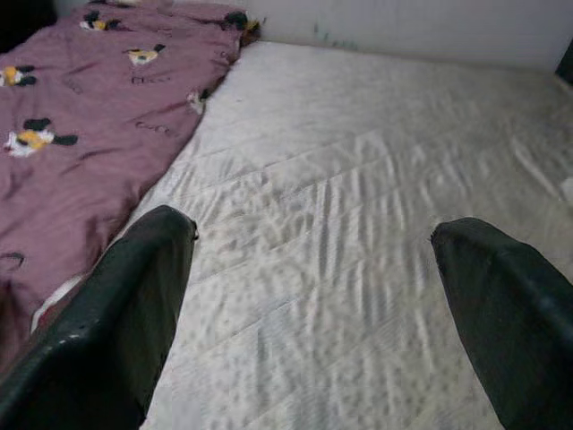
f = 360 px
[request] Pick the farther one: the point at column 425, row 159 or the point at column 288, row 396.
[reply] the point at column 425, row 159
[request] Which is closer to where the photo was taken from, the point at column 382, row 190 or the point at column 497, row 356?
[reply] the point at column 497, row 356
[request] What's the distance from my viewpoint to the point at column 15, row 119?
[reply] 0.780 m
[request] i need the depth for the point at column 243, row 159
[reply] 0.754 m
